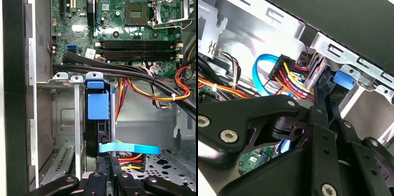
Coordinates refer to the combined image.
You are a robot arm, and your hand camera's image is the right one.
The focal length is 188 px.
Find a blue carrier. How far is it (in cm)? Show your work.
Location: (343, 78)
Endpoints: (334, 75), (352, 84)
Size in pixels = √((352 - 334)² + (84 - 75)²) = 20 px
Real size ≈ 1.6 cm
Distance from the camera = focal length · real size / size in pixels = 188 · 1.6 / 20 = 15.0 cm
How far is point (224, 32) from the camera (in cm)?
28.5
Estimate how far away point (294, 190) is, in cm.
6.6
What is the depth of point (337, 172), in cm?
7.4
